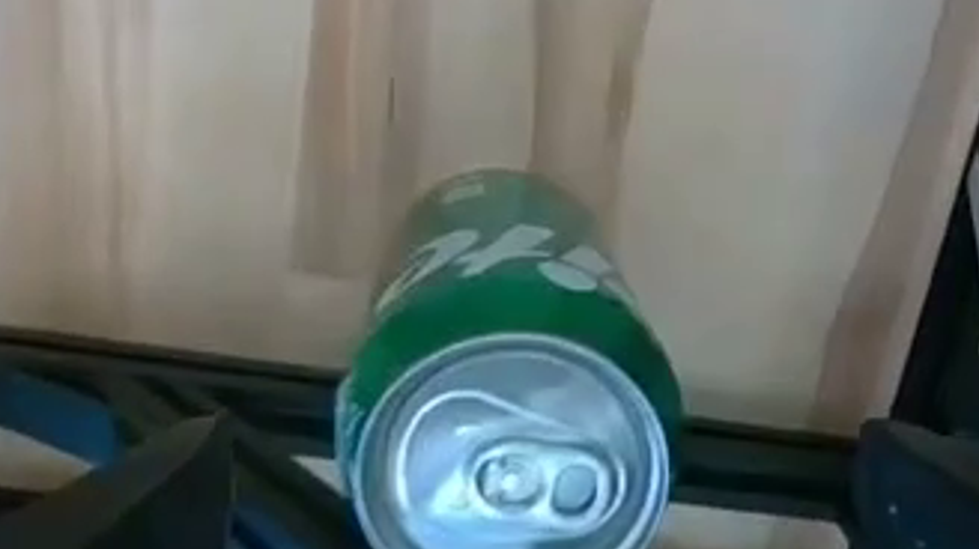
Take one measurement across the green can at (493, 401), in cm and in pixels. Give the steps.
Real size ≈ 6.0 cm
Edges: (341, 477), (646, 325)
Size in pixels = √((646 - 341)² + (477 - 325)²) = 341 px
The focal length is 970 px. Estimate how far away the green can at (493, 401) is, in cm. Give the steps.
Distance = focal length × real size / size in pixels = 970 × 6.0 / 341 = 17.1 cm
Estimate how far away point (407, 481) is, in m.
0.165
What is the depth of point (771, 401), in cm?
29.6
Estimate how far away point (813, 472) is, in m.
0.287
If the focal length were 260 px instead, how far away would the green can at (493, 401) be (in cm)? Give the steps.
Distance = focal length × real size / size in pixels = 260 × 6.0 / 341 = 4.6 cm
